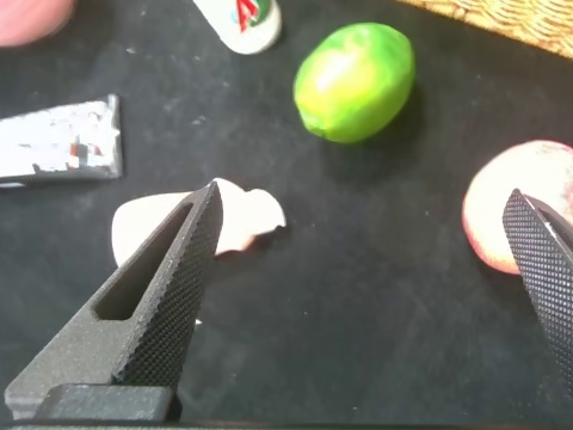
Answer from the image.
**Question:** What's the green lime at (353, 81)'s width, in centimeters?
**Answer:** 8.2

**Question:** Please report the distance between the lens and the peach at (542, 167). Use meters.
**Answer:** 0.184

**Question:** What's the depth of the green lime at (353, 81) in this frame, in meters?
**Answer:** 0.222

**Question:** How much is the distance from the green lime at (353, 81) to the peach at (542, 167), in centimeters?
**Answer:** 11.0

